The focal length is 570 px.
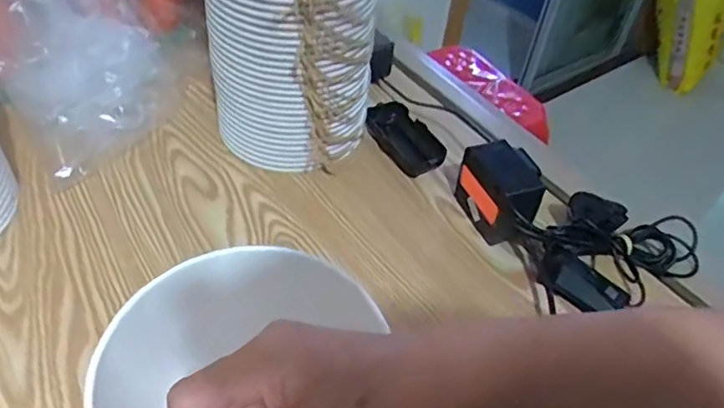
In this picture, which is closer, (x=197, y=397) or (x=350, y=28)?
(x=197, y=397)

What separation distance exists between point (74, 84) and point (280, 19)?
28.9cm

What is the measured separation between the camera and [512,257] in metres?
0.562

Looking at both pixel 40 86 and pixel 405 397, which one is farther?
pixel 40 86

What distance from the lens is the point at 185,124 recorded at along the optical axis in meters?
0.665

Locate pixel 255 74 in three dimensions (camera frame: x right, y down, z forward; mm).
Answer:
(-102, -124, 547)

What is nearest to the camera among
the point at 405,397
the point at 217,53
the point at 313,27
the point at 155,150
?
the point at 405,397

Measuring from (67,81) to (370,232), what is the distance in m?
0.380

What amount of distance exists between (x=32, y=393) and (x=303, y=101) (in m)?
0.333

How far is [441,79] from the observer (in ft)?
2.591

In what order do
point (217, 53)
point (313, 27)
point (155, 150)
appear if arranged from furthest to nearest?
point (155, 150)
point (217, 53)
point (313, 27)

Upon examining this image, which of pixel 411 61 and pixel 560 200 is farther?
pixel 411 61

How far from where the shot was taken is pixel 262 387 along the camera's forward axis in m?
0.247

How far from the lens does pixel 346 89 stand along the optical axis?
57.5 centimetres

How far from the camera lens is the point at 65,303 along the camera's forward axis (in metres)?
0.481

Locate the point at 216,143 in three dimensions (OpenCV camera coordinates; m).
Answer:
(-0.164, -0.068, 0.641)

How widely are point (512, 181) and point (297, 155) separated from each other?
223 mm

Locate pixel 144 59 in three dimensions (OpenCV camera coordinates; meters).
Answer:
(-0.251, -0.166, 0.656)

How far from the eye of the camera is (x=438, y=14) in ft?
5.179

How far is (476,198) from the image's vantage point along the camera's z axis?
22.66 inches

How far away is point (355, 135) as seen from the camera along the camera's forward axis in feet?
2.099

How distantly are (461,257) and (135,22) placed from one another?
470 mm

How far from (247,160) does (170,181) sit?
8.4cm
